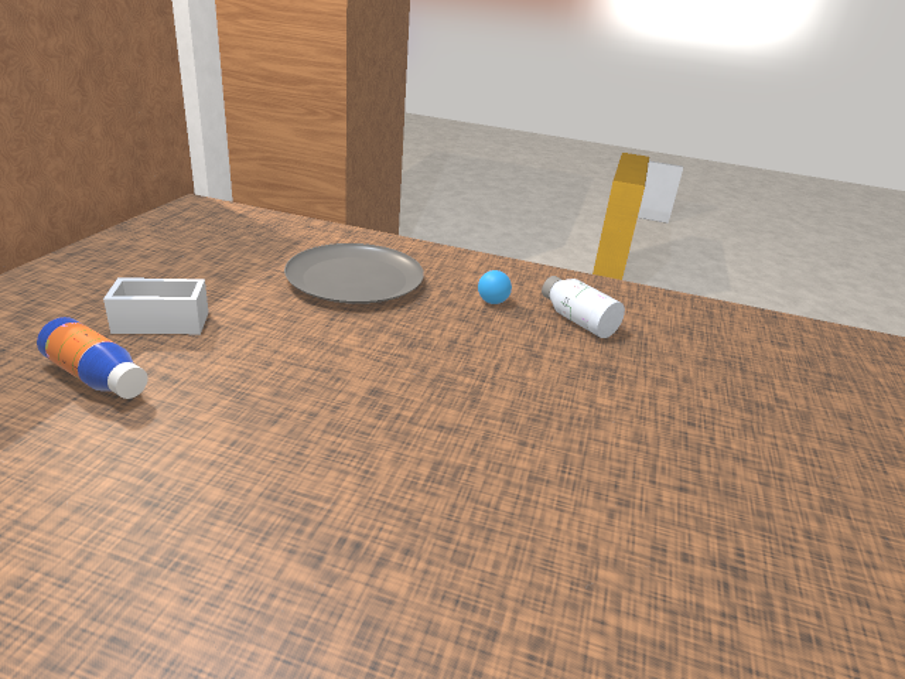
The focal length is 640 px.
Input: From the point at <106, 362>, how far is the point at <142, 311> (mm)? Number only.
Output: 115
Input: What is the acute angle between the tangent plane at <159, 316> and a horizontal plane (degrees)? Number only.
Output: 90
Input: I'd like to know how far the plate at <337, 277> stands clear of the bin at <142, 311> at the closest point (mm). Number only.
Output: 101
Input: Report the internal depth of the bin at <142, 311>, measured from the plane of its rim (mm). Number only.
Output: 36
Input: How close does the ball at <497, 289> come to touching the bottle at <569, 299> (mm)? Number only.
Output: 39
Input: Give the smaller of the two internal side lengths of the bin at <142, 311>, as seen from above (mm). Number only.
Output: 37
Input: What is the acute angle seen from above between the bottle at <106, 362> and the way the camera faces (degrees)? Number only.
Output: 59
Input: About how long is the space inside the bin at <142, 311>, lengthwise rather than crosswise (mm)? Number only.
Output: 78
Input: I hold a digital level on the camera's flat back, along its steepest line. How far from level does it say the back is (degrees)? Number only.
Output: 60
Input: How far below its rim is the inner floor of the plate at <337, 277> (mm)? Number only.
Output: 12
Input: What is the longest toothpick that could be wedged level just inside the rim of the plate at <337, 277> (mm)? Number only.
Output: 176
